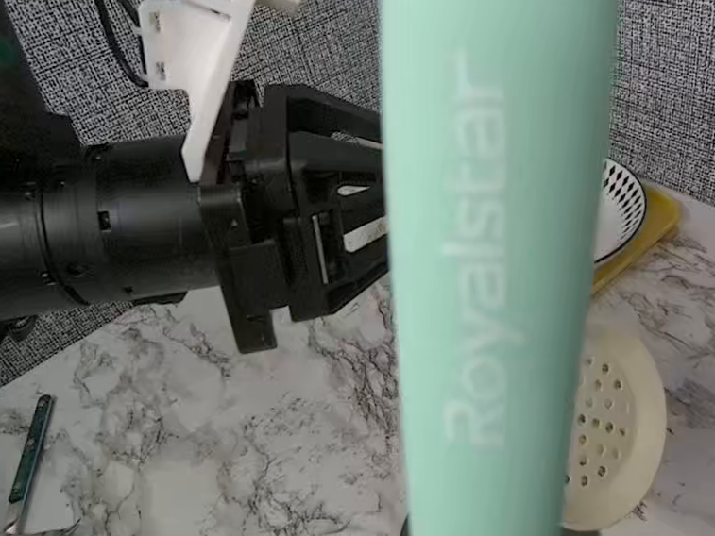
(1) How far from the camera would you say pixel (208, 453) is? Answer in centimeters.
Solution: Around 59.4 cm.
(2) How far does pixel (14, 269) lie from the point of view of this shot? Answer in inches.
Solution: Around 9.6 in.
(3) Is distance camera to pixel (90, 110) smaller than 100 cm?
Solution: Yes.
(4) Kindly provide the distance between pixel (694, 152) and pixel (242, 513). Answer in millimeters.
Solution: Around 555 mm.
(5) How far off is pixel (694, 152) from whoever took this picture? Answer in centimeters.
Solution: Around 63.6 cm.
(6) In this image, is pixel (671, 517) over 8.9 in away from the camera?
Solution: Yes.
